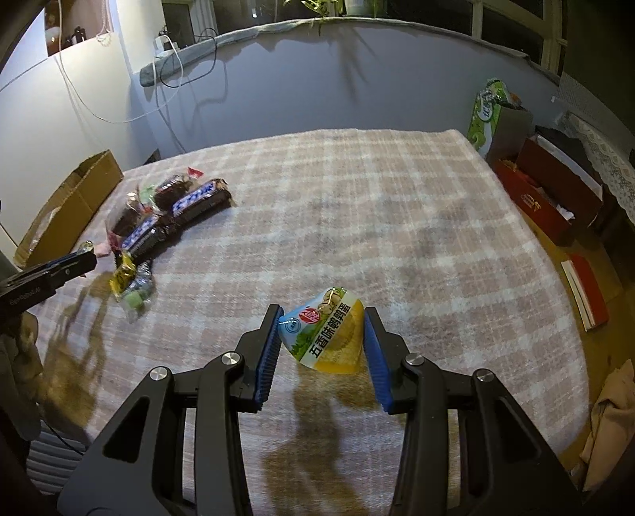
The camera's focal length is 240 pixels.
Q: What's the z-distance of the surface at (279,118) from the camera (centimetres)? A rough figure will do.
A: about 67 cm
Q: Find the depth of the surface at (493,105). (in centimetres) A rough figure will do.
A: about 49 cm
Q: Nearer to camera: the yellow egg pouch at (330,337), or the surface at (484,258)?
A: the yellow egg pouch at (330,337)
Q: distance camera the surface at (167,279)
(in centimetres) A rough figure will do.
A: about 18 cm
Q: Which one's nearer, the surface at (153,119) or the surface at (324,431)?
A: the surface at (324,431)
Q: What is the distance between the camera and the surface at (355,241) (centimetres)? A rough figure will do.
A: about 19 cm
